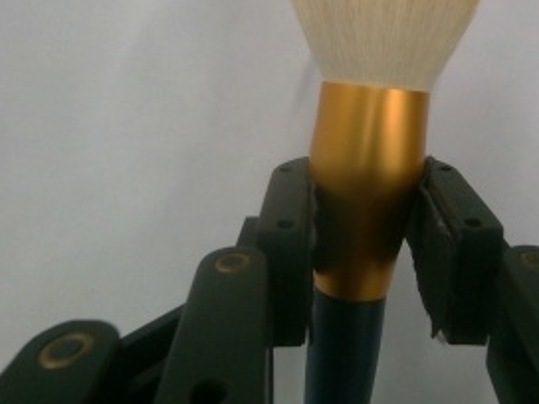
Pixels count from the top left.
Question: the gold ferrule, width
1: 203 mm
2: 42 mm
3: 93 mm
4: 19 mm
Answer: 4: 19 mm

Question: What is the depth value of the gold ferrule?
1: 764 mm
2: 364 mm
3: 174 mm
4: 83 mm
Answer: 4: 83 mm

